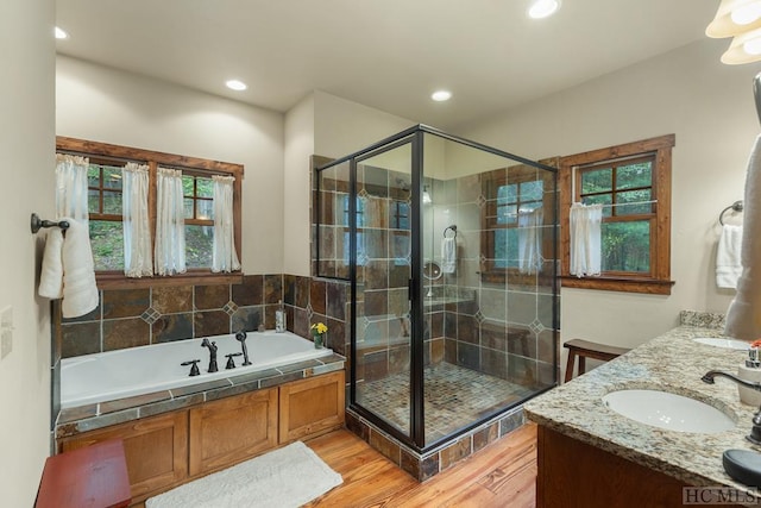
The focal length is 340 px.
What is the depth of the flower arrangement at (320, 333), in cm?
300.3
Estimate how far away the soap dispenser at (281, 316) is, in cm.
348.8
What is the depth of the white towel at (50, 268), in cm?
135.0
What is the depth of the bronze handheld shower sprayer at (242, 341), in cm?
295.5
